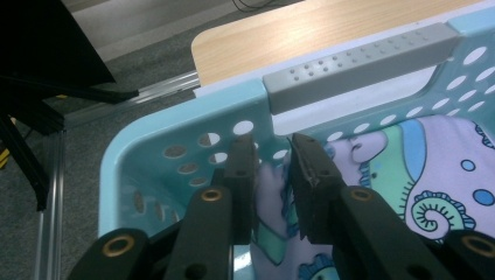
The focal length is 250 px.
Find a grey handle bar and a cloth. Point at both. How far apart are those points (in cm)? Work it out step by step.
Grey handle bar: at (361, 67), depth ≈ 9.9 cm
Cloth: at (397, 175), depth ≈ 11.1 cm
Gap across the image ≈ 4.9 cm
Depth gap = 11.1 − 9.9 = 1.2 cm
Distance = √(gap across the image² + depth gap²) = √(4.9² + 1.2²) = 5.0 cm
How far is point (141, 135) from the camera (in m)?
0.095
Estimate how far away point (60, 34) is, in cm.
80.4
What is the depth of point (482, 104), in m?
0.144
